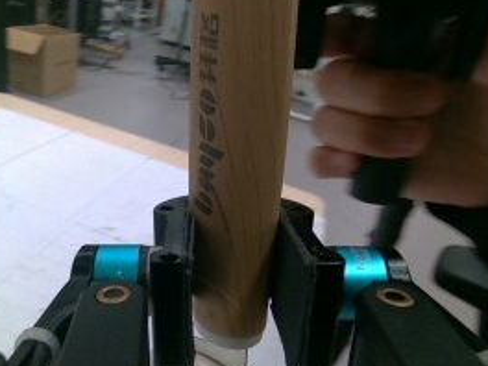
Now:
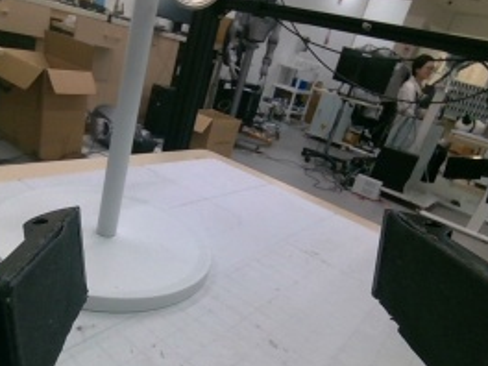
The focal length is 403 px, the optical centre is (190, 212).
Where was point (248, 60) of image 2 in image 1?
out of view
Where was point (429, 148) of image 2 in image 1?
hidden
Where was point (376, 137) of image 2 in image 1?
hidden
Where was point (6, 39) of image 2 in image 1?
out of view
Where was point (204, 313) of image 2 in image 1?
out of view
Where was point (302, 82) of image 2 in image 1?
out of view
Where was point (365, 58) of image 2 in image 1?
out of view
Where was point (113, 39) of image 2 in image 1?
out of view
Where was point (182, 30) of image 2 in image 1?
out of view
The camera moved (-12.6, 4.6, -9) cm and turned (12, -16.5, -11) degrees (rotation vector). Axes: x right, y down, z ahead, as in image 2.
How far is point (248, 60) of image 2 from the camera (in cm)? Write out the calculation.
Match in image 1: out of view, so can't triangulate
Depth ~ 358.1 cm
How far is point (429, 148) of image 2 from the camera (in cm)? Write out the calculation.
Match in image 1: hidden, so can't triangulate
Depth ~ 351.6 cm
